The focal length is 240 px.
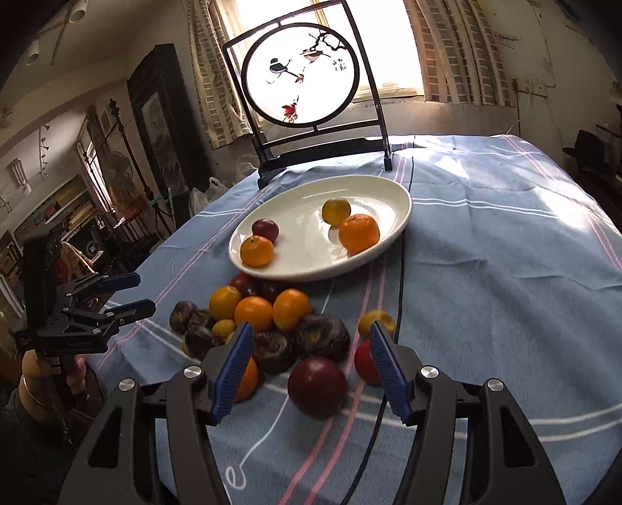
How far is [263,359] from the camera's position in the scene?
7.00 inches

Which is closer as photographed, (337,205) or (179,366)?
(179,366)

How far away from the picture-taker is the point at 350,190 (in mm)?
388

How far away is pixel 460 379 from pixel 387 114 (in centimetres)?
126.2

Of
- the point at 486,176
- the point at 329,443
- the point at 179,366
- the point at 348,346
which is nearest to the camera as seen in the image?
the point at 329,443

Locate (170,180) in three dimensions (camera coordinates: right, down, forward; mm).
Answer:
(-1151, -685, 1605)

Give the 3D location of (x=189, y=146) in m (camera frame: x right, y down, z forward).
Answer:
(-0.881, -0.850, 1.403)

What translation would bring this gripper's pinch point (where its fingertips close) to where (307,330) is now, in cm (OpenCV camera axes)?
(-0.5, 1.5, 5.5)

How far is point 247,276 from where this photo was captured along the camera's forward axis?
267 mm

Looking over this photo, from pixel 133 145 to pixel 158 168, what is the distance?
44.4 centimetres

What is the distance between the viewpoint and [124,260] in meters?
2.682

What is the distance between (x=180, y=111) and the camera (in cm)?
124.7

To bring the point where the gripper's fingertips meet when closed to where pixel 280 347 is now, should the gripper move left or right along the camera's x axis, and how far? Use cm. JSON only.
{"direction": "left", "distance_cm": 2.7}

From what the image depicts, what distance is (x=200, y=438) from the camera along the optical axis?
0.046 meters

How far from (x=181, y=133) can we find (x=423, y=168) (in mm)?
1623

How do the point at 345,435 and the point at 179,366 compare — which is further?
the point at 179,366

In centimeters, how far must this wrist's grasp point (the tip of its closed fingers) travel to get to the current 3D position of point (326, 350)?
4.8

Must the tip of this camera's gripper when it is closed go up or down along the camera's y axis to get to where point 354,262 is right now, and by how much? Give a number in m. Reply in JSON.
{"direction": "up", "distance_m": 0.038}

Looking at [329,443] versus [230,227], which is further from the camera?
[230,227]

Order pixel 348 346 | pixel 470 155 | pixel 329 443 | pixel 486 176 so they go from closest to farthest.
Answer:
pixel 329 443, pixel 348 346, pixel 486 176, pixel 470 155

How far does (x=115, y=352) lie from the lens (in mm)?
234

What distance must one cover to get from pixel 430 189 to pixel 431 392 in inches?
14.91

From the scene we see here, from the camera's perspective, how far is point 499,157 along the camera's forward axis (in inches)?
15.73

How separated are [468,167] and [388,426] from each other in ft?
1.605

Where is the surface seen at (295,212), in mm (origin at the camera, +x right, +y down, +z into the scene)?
(-29, -89, 404)

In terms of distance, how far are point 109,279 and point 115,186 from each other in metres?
2.979

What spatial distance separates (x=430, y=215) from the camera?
30.0 centimetres
